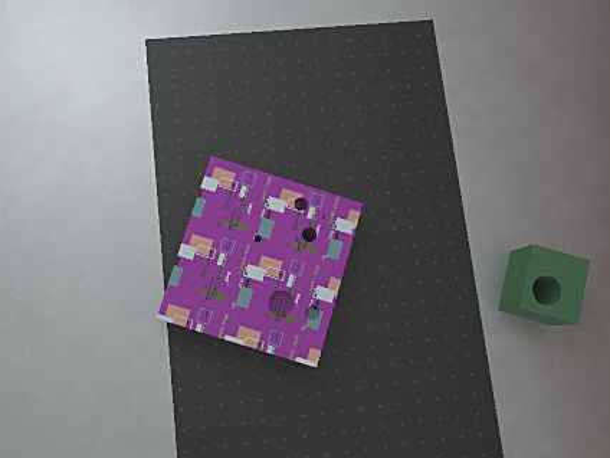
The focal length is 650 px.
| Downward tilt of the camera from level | 79 deg |
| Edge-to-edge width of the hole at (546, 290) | 29 mm |
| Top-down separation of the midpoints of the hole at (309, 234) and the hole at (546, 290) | 232 mm |
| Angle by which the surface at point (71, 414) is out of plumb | 90 deg |
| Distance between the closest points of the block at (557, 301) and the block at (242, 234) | 168 mm |
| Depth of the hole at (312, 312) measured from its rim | 8 mm |
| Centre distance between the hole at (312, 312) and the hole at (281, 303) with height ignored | 30 mm |
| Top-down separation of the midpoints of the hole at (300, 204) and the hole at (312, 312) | 103 mm |
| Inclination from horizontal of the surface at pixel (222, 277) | 0 deg |
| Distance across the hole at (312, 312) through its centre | 14 mm |
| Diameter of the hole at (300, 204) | 13 mm |
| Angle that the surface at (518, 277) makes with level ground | 90 deg |
